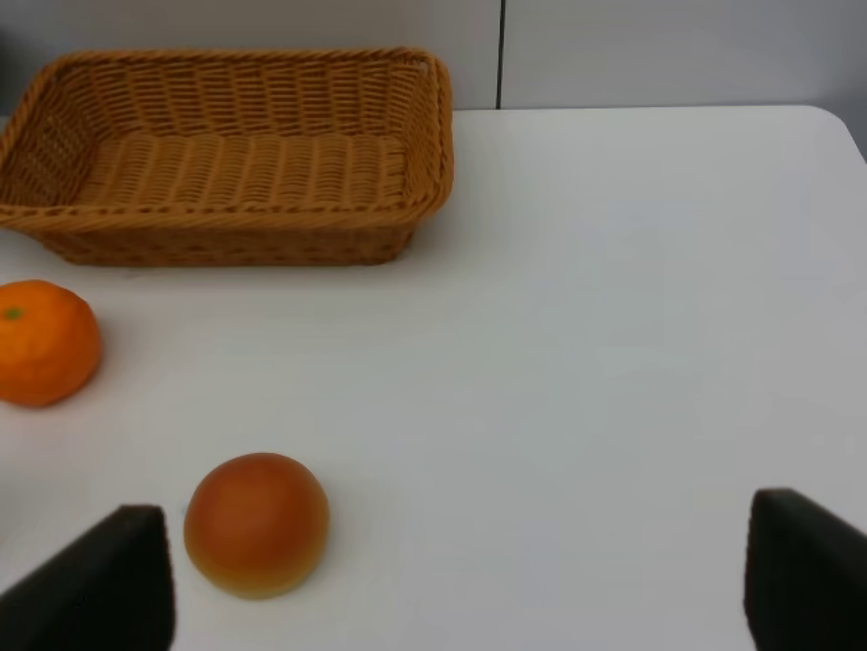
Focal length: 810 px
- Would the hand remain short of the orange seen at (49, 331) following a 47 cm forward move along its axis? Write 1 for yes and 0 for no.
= 0
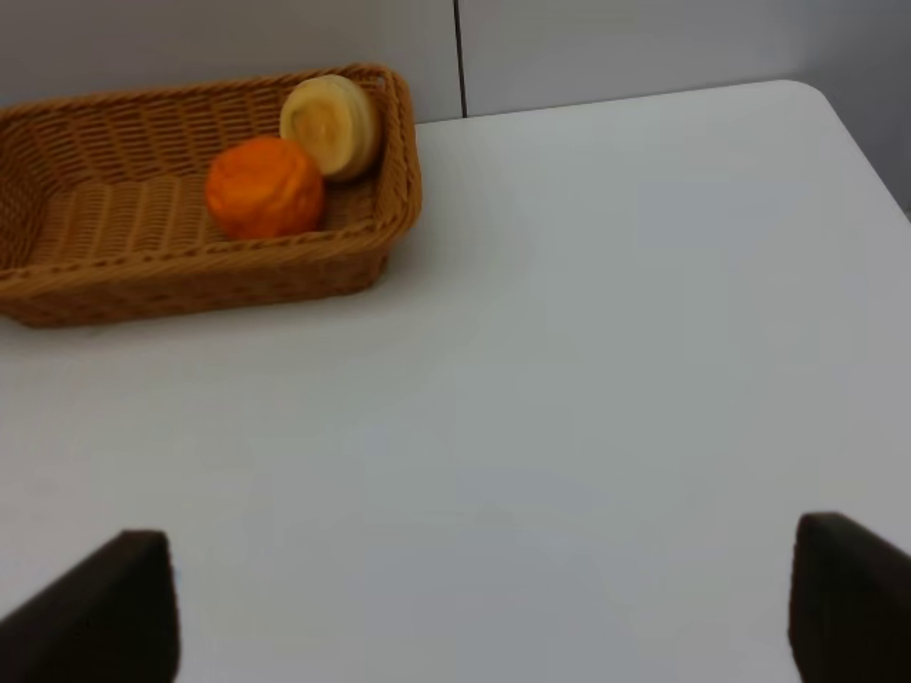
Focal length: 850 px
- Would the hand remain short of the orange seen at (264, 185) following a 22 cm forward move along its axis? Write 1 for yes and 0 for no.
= 1
